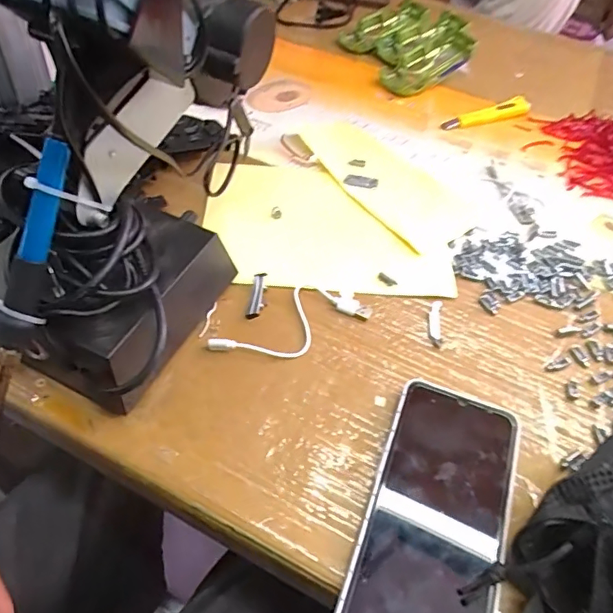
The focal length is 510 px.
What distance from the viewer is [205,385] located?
1.152ft

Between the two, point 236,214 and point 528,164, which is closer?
point 236,214

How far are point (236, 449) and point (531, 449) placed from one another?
0.633 ft

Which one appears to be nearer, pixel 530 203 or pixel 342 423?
pixel 342 423

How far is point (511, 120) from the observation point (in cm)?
61.6

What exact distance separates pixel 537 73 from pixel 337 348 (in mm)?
574

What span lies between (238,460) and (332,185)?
11.45 inches

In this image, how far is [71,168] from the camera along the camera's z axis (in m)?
0.280

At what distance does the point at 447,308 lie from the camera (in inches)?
16.28

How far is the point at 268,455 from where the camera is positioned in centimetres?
32.3

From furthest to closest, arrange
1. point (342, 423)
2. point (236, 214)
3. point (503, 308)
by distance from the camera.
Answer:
1. point (236, 214)
2. point (503, 308)
3. point (342, 423)

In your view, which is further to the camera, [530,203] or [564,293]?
[530,203]

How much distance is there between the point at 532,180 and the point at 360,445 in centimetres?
36.5

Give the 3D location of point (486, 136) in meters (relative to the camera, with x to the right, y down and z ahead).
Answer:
(0.208, -0.196, 0.593)

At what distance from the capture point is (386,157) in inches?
21.41

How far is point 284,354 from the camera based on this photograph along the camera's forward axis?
0.367 metres

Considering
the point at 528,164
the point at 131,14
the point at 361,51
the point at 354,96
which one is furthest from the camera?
the point at 361,51

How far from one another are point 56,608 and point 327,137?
0.525m

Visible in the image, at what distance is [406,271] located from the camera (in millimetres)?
435

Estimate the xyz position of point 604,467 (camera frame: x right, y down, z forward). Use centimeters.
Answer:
(15.7, 8.5, 27.1)

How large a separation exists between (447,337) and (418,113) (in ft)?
1.139

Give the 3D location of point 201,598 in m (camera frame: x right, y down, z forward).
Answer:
(-0.104, 0.288, 0.509)

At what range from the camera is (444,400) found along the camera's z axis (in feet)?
1.128
